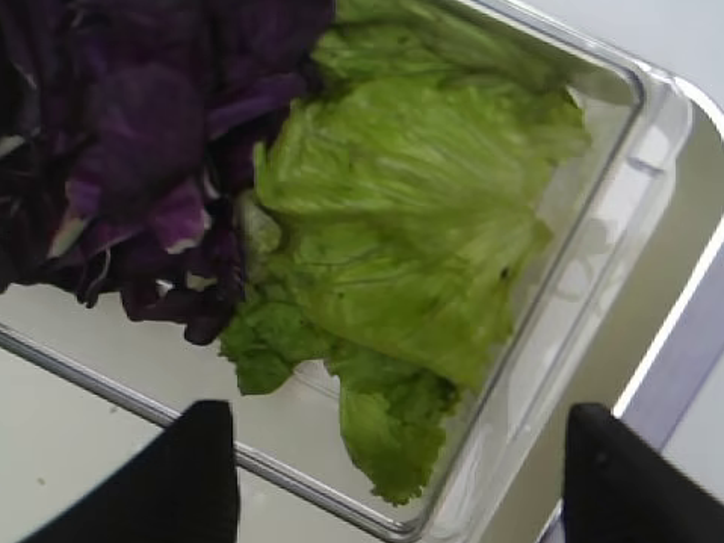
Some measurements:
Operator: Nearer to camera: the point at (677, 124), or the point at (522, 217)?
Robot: The point at (677, 124)
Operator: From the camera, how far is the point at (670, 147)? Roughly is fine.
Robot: About 168 mm
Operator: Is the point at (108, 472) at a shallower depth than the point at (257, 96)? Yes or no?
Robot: No
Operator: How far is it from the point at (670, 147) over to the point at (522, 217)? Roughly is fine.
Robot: About 41 mm
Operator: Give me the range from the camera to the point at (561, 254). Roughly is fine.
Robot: About 197 mm
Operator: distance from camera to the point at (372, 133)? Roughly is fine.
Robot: About 193 mm
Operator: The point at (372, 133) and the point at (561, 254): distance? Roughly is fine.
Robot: About 60 mm
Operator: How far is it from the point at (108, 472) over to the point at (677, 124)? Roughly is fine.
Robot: About 215 mm
